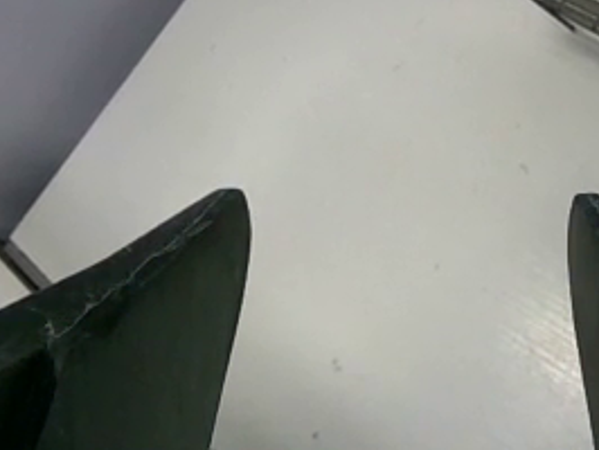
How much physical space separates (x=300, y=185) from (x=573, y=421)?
26.2 centimetres

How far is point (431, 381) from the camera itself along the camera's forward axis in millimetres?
494

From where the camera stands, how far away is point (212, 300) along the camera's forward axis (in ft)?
0.436

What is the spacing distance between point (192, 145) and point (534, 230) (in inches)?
12.64

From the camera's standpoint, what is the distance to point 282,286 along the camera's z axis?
0.593 m

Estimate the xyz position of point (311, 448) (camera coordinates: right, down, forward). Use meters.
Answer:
(0.009, 0.125, 0.526)

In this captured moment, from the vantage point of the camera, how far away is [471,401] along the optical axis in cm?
47.3

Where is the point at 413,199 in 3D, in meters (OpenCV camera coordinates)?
(0.072, -0.016, 0.555)

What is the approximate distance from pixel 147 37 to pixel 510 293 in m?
0.518

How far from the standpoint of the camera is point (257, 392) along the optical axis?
1.863 ft

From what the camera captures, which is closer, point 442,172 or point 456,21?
point 442,172

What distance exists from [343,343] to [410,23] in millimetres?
235

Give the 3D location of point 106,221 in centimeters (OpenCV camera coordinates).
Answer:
(-15.1, -0.5, 74.5)

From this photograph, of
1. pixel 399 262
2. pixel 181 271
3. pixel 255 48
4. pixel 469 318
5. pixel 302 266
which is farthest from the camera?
pixel 255 48

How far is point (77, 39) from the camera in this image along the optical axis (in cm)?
83.6

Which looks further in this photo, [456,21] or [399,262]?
[456,21]

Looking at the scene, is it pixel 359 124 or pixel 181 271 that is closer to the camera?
pixel 181 271

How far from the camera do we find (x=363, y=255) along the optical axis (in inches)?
22.12

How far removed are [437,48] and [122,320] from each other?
0.529 meters

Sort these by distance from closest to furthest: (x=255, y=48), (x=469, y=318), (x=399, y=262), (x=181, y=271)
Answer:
(x=181, y=271) → (x=469, y=318) → (x=399, y=262) → (x=255, y=48)

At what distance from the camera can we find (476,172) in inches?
20.98

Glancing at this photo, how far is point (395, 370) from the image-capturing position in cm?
51.2

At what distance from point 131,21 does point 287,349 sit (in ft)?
1.390
